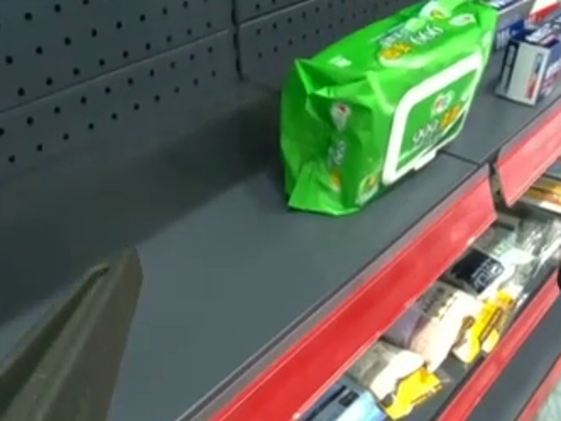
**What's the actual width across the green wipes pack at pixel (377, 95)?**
4.2 inches

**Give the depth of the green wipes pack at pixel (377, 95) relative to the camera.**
13.7 inches

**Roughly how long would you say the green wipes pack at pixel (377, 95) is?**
7.1 inches

